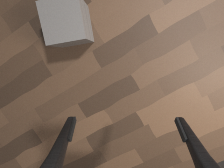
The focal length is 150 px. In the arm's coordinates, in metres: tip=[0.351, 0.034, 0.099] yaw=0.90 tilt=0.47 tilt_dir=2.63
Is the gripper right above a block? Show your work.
Block: at (65, 22)
Where the gripper would land: (124, 82)
Error right in the image ≈ -0.081 m
Error up in the image ≈ 0.090 m
Image right, in the arm's axes = (cos(yaw), sin(yaw)) = (cos(0.90), sin(0.90)) = (0.622, 0.783)
Image up, in the arm's axes = (-sin(yaw), cos(yaw)) = (-0.783, 0.622)
Move = error right × image right + error up × image up = -0.081 × (0.622, 0.783) + 0.090 × (-0.783, 0.622) = (-0.121, -0.007) m
Goal = tip + move = (0.351, 0.034) + (-0.121, -0.007) = (0.230, 0.027) m
Distance to move = √((-0.121)² + (-0.007)²) = 0.121 m
Lined up (within 0.02 m)? 0.121 ≥ 0.02, so no
